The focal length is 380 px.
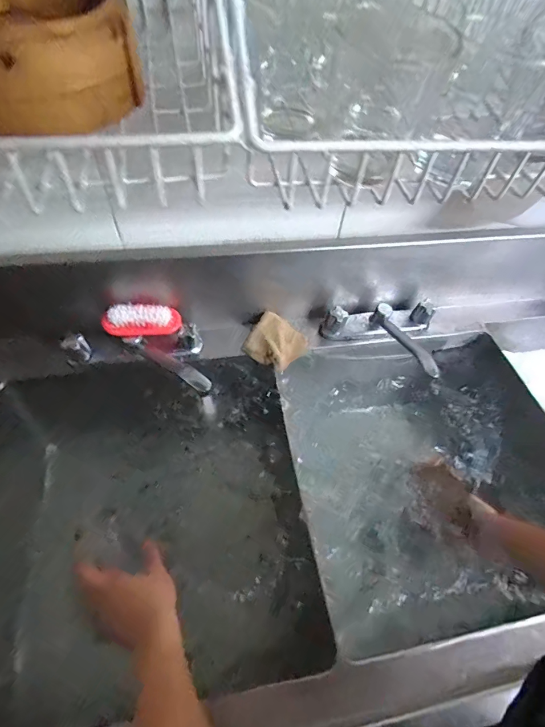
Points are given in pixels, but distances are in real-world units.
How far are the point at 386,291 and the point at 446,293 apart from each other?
0.505ft

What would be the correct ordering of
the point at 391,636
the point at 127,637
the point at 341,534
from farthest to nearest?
the point at 341,534, the point at 391,636, the point at 127,637

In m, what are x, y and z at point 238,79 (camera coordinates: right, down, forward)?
(-0.021, -0.173, 0.224)

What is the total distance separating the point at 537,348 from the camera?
3.503ft

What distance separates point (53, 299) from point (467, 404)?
877 mm

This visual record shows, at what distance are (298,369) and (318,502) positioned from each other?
0.873 feet

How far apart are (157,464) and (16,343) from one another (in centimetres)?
39.2

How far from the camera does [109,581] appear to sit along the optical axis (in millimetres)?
537

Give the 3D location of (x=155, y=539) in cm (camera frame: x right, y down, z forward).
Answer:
(-17.2, 25.9, 58.3)

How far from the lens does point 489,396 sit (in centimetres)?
84.8

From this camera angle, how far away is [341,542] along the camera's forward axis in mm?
640

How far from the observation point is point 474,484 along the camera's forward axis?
75.4 cm

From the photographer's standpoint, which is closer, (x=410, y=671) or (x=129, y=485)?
(x=410, y=671)

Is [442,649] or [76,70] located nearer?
[76,70]

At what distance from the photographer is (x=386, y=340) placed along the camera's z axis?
0.835 meters

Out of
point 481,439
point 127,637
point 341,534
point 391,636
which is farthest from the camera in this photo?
point 481,439

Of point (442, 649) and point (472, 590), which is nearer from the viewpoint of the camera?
point (442, 649)

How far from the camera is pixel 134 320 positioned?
692mm

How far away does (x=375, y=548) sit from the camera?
0.642 m

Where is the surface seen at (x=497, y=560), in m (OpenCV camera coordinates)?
(0.363, 0.314, 0.631)

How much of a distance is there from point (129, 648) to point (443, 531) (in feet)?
1.632

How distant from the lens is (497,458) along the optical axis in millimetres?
774

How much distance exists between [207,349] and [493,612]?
647 millimetres
